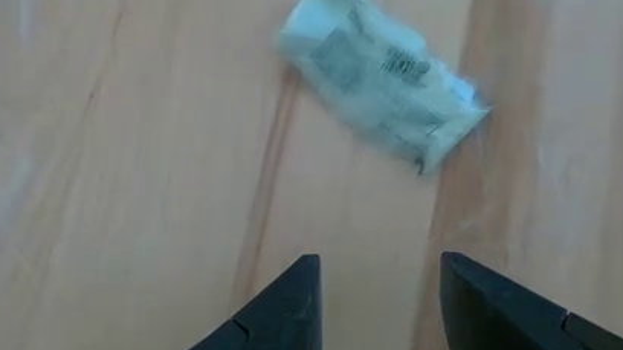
Prompt: So how far away from us is point column 225, row 124 in this picture?
Response: Roughly 13.1 cm.

Prompt: Is the gap between the camera and point column 188, row 285 smaller than 30 cm?
Response: Yes

Prompt: From the camera, how far is point column 86, row 139?
Response: Depth: 13.0 cm.

Prompt: Depth of point column 37, row 196 from the viewer?
Response: Somewhere near 12.7 cm.

Prompt: Need depth of point column 124, row 150 from the camera.
Response: It's roughly 12.9 cm from the lens.

Prompt: Say the depth of point column 574, row 246.
Response: 12.7 cm from the camera.

Prompt: Tell me the distance between the camera and point column 359, row 87.
Response: It's 13.1 cm away.

